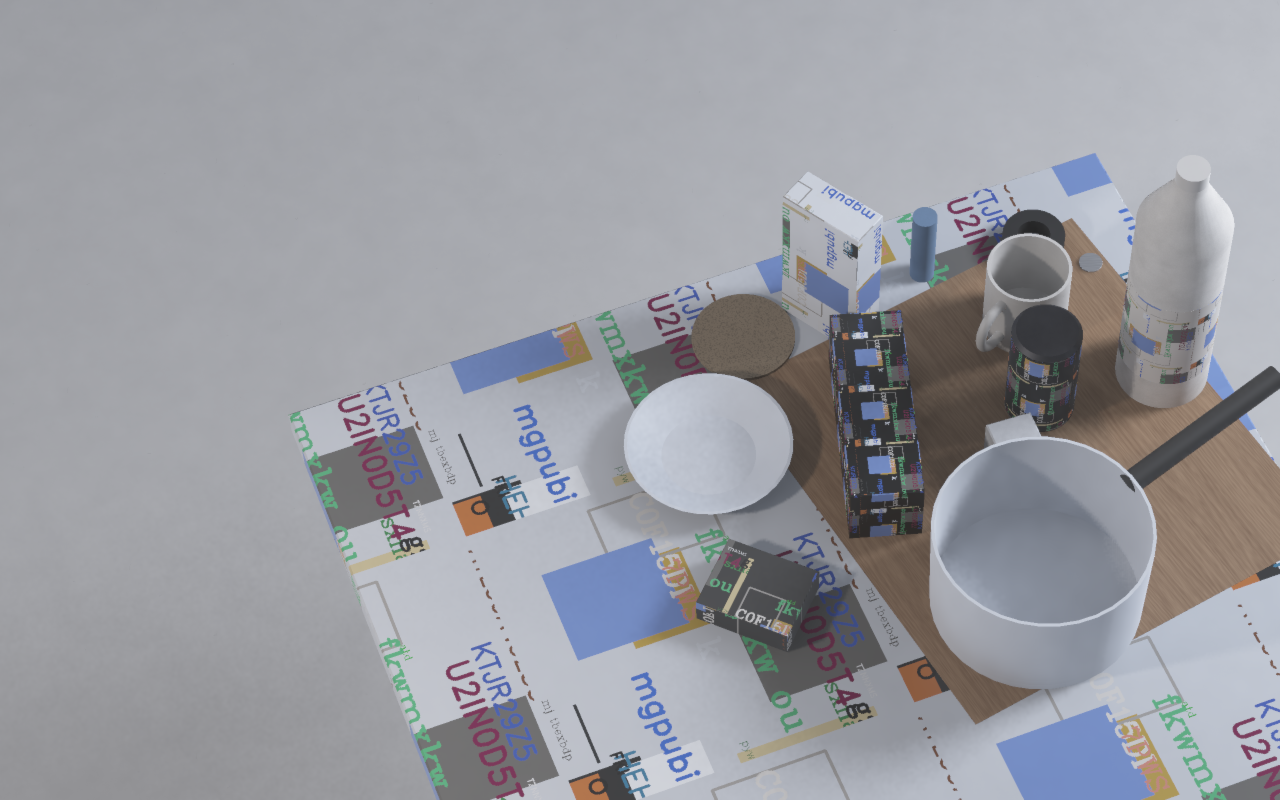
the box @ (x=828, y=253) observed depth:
3.30 m
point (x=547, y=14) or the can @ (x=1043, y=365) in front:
the can @ (x=1043, y=365)
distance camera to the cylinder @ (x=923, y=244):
3.40 m
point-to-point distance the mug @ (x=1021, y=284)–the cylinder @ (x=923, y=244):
0.11 m
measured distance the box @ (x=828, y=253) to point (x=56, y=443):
1.29 m
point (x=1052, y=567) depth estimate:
3.25 m
